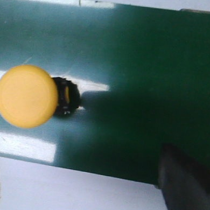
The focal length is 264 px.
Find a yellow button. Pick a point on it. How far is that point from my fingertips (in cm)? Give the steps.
Where the fingertips would meet: pixel (82, 167), depth ≈ 11.7 cm
Yellow button: pixel (26, 96), depth ≈ 13.5 cm
Ahead = object depth − fingertip depth = 13.5 − 11.7 = 1.8 cm
Right of the fingertips ≈ -2.8 cm
Down from the fingertips ≈ -3.1 cm
Distance = √(ahead² + right² + down²) = √(1.8² + (-2.8)² + (-3.1)²) = 4.5 cm
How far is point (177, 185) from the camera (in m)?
0.10
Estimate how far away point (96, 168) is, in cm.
22.4
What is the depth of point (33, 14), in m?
0.23
